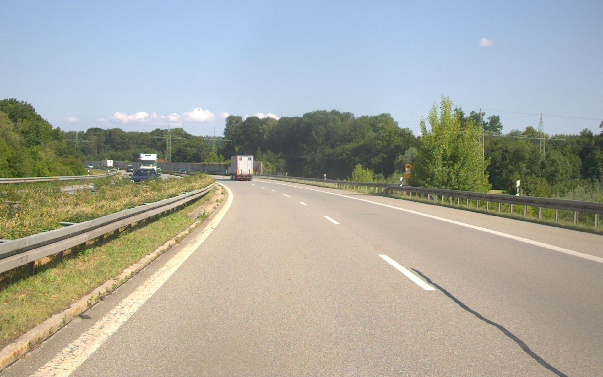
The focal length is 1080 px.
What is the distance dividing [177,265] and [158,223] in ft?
29.3

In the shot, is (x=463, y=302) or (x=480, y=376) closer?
(x=480, y=376)

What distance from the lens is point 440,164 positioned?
2630 inches

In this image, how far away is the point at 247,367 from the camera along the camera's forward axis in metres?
8.40

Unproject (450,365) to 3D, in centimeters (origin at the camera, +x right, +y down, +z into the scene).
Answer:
(120, 143, 855)

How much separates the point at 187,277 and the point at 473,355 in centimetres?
705

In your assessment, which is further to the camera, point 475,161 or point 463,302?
point 475,161

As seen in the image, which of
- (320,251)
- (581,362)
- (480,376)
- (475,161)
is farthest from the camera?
(475,161)

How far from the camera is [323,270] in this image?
16606mm

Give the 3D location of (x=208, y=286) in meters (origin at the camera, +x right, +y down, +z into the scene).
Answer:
(-1.22, 1.35, 14.38)

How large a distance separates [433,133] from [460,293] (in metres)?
55.8

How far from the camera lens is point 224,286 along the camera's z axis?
14.3 metres

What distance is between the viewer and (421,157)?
70.1 meters

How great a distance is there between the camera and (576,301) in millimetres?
12824

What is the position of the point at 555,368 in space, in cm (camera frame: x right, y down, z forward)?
(203, 144, 851)

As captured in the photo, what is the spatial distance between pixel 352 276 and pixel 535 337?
5.87 meters

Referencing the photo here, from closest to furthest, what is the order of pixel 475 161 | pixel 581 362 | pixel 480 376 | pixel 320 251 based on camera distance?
pixel 480 376, pixel 581 362, pixel 320 251, pixel 475 161

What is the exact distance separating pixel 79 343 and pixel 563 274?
28.5ft

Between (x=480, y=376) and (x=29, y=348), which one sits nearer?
(x=480, y=376)

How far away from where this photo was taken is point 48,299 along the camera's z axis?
11283 mm

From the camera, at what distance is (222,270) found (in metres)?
16.7

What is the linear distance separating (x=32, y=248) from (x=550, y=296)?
6.24m

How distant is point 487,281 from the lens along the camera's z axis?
14964mm
